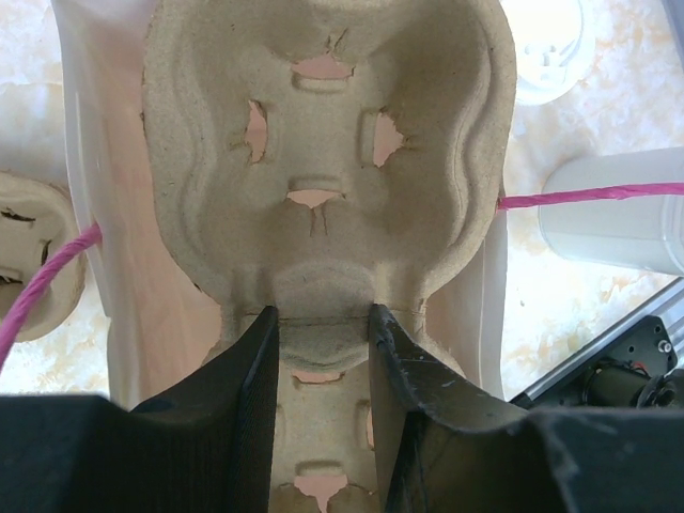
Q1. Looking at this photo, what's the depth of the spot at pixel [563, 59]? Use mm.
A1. About 320 millimetres.

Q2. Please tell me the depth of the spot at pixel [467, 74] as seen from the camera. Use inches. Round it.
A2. About 5 inches.

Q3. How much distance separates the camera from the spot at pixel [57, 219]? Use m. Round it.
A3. About 0.30 metres.

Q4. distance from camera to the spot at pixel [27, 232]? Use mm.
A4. About 313 millimetres.

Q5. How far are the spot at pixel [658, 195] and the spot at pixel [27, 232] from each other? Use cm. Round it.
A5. About 46 centimetres.

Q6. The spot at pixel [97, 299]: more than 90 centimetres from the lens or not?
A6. No.

